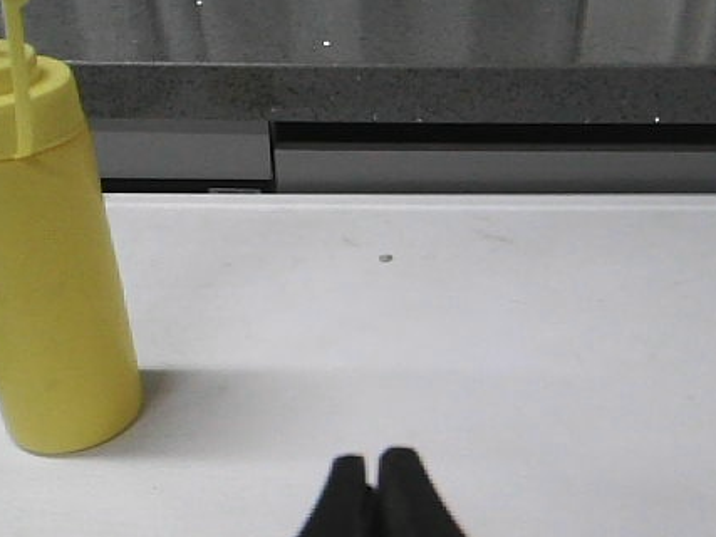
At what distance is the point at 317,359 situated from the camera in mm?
430

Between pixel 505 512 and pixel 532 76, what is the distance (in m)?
0.307

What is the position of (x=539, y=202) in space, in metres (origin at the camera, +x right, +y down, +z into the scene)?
(0.127, -0.046, 0.578)

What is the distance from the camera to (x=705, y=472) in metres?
0.354

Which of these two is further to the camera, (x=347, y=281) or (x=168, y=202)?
(x=168, y=202)

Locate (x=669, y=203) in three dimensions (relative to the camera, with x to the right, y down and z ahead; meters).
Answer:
(0.216, -0.045, 0.571)

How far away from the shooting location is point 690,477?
351mm

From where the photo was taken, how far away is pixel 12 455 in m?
0.371

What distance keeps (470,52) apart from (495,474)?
31.7 centimetres

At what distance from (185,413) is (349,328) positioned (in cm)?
10.4

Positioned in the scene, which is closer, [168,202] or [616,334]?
[616,334]

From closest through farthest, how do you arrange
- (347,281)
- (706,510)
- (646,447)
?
(706,510)
(646,447)
(347,281)

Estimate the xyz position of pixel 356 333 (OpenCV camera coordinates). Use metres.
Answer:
(-0.001, 0.035, 0.450)

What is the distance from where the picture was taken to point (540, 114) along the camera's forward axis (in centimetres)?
55.1

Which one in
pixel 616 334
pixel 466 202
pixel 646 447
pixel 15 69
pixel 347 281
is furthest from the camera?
pixel 466 202

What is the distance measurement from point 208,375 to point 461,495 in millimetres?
147

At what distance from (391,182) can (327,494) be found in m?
0.511

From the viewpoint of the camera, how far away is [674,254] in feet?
1.685

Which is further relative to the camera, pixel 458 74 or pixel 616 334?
pixel 458 74

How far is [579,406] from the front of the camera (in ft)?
1.287

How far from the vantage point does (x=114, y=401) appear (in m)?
0.380

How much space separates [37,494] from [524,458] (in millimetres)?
209

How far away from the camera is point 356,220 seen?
1.836 feet
